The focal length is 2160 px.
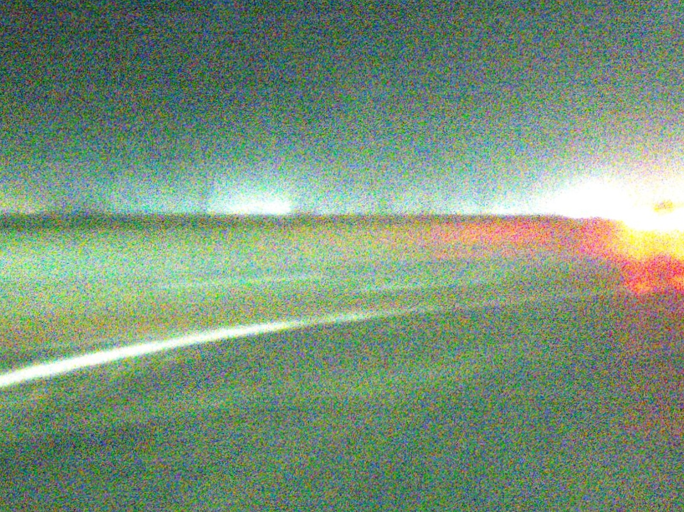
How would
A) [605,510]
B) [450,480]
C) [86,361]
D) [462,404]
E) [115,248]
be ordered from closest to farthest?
1. [605,510]
2. [450,480]
3. [462,404]
4. [86,361]
5. [115,248]

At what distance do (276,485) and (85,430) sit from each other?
8.97ft

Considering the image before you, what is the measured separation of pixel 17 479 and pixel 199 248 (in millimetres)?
36276

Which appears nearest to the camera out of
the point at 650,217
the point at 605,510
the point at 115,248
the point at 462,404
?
the point at 605,510

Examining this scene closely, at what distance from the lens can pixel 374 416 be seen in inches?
565

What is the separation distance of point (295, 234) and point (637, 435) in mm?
38076

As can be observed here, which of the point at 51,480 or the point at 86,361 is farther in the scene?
the point at 86,361

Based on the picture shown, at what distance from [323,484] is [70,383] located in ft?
19.8

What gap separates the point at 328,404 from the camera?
14960mm

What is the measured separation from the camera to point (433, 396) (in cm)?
1576

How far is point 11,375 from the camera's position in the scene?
53.8 ft

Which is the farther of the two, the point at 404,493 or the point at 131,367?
the point at 131,367

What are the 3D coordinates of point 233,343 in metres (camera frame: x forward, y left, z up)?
(20.90, 1.06, -0.84)

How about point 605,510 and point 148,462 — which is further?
point 148,462

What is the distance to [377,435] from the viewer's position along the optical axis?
13160 millimetres

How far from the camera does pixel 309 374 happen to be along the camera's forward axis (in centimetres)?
1736

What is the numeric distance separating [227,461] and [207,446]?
595 mm

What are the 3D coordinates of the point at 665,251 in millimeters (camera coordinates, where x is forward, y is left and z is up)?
(65772, -9881, 140)

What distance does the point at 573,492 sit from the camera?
10857 mm

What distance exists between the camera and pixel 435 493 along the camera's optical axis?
10579mm

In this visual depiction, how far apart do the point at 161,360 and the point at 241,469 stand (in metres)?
7.46

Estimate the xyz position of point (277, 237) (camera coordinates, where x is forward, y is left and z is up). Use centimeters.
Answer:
(4997, 148, 42)

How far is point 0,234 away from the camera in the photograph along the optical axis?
4030 cm
